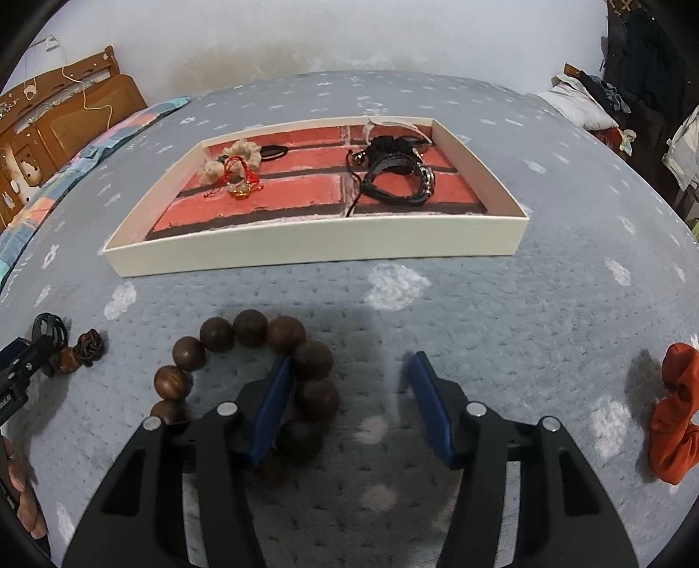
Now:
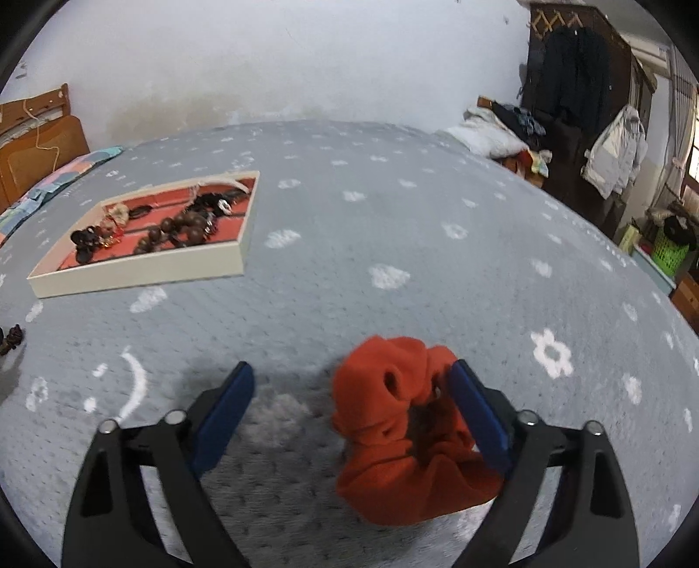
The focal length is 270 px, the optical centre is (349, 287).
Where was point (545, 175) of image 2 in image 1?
[629, 154]
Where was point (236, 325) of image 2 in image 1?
[553, 329]
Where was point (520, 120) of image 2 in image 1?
[607, 95]
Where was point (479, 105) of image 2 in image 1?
[567, 73]
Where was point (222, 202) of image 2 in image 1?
[415, 150]
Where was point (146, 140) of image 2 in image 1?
[215, 90]
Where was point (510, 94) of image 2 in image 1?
[594, 65]
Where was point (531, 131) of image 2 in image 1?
[618, 108]
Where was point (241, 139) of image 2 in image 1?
[343, 84]
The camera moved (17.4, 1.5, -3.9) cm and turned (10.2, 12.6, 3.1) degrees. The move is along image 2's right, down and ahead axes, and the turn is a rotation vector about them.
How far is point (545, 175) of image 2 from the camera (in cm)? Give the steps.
In image 1: (629, 154)
Lens distortion: too large to triangulate
Depth by eye ~ 126.6 cm
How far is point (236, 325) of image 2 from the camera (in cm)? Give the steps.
In image 1: (553, 329)
Lens distortion: too large to triangulate
Depth by eye ~ 18.0 cm
